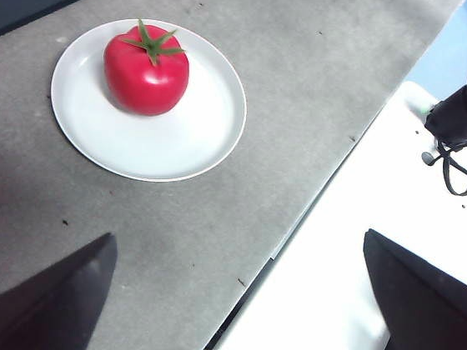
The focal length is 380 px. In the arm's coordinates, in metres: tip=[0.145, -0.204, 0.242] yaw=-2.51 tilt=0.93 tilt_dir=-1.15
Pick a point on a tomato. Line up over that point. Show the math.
Tomato: at (148, 71)
Spot straight below the gripper: (168, 324)
Error right in the image: about -0.045 m
Error up in the image: about 0.190 m
Image right, in the arm's axes = (cos(yaw), sin(yaw)) = (cos(-2.51), sin(-2.51)) = (-0.807, -0.590)
Image up, in the arm's axes = (-sin(yaw), cos(yaw)) = (0.590, -0.807)
Move = error right * image right + error up * image up = -0.045 * (-0.807, -0.590) + 0.190 * (0.590, -0.807) = (0.148, -0.127) m
Target = tip + move = (0.145, -0.204) + (0.148, -0.127) = (0.293, -0.331) m
Distance to move = sqrt(0.148^2 + (-0.127)^2) = 0.195 m
Lined up before moving (within 0.02 m)? 0.195 >= 0.02, so no
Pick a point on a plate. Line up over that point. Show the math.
Plate: at (178, 146)
Spot straight below the gripper: (168, 324)
Error right in the image: about -0.008 m, ignoring height (the point only appears right of the landing spot because of the viewpoint)
Error up in the image: about 0.160 m
Image right, in the arm's axes = (cos(yaw), sin(yaw)) = (cos(-2.51), sin(-2.51)) = (-0.807, -0.590)
Image up, in the arm's axes = (-sin(yaw), cos(yaw)) = (0.590, -0.807)
Move = error right * image right + error up * image up = -0.008 * (-0.807, -0.590) + 0.160 * (0.590, -0.807) = (0.101, -0.124) m
Target = tip + move = (0.145, -0.204) + (0.101, -0.124) = (0.246, -0.328) m
Distance to move = sqrt(0.101^2 + (-0.124)^2) = 0.160 m
Lined up before moving (within 0.02 m)? 0.160 >= 0.02, so no
